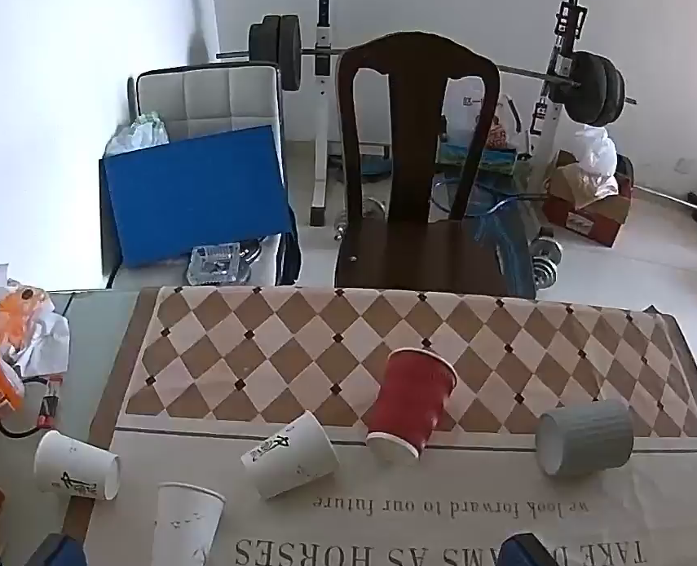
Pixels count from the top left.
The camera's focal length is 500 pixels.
<question>Is distance camera to the red ribbed cup at <409, 403> smaller than 0.4 m?</question>
<answer>No.</answer>
<question>Is distance camera to the white printed cup at <291, 454> smaller than 0.2 m?</question>
<answer>No.</answer>
<question>Is distance camera to the grey ribbed cup at <587, 438> smaller than 0.7 m?</question>
<answer>Yes.</answer>
<question>Is distance camera to the blue board at <196, 193> smaller than 0.5 m?</question>
<answer>No.</answer>
<question>Is distance camera to the dark wooden chair at <416, 165> smaller than 1 m?</question>
<answer>No.</answer>
<question>Is distance camera to the point at <377, 383> smaller than 0.3 m?</question>
<answer>No.</answer>
<question>From where the camera sits, does the point at <626, 140> lie nearer than the point at <134, 270>?</question>
<answer>No.</answer>
<question>Estimate depth: the point at <473, 240>. A rough figure will do.</question>
<answer>1.4 m from the camera.</answer>
